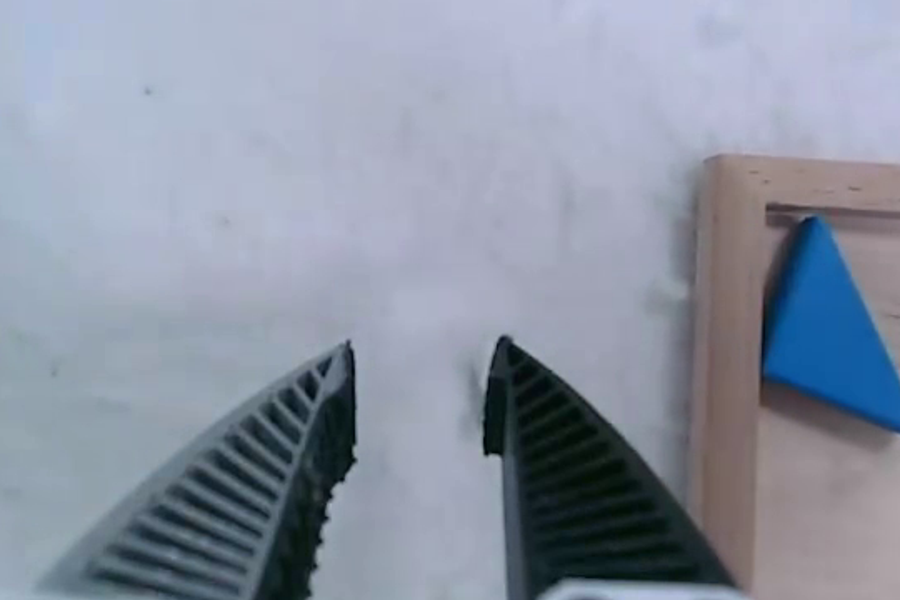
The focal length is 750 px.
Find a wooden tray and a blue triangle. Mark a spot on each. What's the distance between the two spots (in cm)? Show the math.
Wooden tray: at (810, 499), depth ≈ 15.1 cm
Blue triangle: at (825, 352), depth ≈ 14.5 cm
Offset across the image ≈ 3.0 cm
Depth offset = 15.1 − 14.5 = 0.6 cm
Total distance = √(offset across the image² + depth offset²) = √(3.0² + 0.6²) = 3.1 cm
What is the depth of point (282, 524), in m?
0.089
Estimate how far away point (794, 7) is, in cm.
16.0
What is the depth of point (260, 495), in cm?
9.4
